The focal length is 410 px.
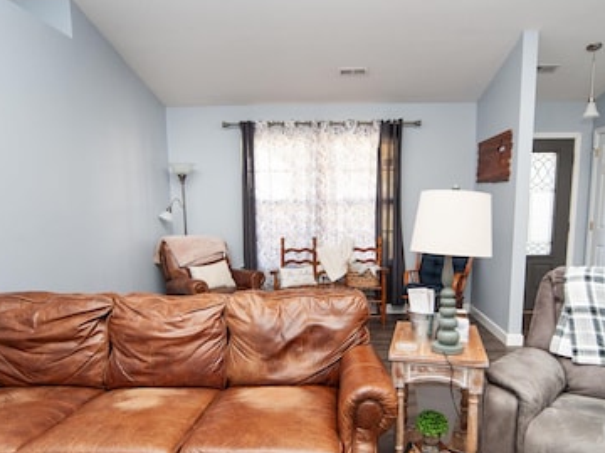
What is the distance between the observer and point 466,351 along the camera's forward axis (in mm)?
1601

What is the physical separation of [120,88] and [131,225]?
1239 mm

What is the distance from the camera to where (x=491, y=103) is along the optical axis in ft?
13.6

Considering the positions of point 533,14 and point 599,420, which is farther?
point 533,14

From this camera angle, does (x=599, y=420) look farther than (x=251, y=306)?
No

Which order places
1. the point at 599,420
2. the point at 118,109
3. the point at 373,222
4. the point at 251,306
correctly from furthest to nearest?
the point at 373,222 > the point at 118,109 > the point at 251,306 > the point at 599,420

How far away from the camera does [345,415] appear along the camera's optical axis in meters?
1.38

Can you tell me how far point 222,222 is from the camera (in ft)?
16.6

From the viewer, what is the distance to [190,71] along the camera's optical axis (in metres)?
4.25

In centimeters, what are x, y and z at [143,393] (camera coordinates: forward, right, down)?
(180, -70, 75)

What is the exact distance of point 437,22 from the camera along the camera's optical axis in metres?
3.34

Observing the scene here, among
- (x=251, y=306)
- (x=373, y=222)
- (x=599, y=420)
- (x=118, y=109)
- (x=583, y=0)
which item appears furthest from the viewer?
(x=373, y=222)

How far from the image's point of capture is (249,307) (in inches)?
77.0

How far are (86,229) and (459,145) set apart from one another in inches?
154

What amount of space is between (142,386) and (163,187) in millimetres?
3284

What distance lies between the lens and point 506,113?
11.9 ft

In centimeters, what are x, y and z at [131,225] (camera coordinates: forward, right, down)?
(397, -158, 2)

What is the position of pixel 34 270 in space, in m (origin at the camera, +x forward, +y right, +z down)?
(2.64, -1.65, 0.29)

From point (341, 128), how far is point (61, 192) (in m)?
2.96

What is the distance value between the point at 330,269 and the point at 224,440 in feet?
9.91

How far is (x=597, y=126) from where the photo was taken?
4440 mm

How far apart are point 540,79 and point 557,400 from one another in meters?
3.63
